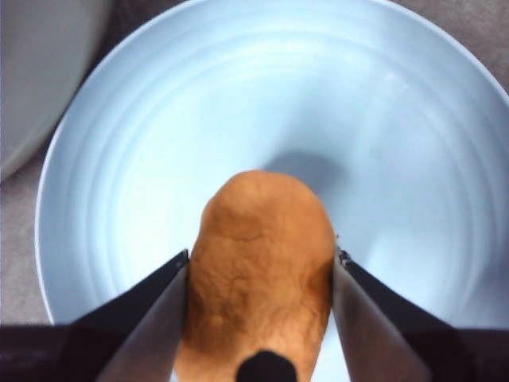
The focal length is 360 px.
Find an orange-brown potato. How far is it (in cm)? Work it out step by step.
Location: (260, 263)
Endpoints: (189, 271), (330, 291)
Size in pixels = √((330 − 189)² + (291 − 271)²) = 142 px
True size ≈ 4.5 cm
Depth = focal length × true size / size in pixels = 360 × 4.5 / 142 = 11.4 cm
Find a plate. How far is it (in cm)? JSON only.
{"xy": [351, 97], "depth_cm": 15.0}
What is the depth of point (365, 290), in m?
0.099
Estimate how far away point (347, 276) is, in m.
0.109
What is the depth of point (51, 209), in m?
0.155
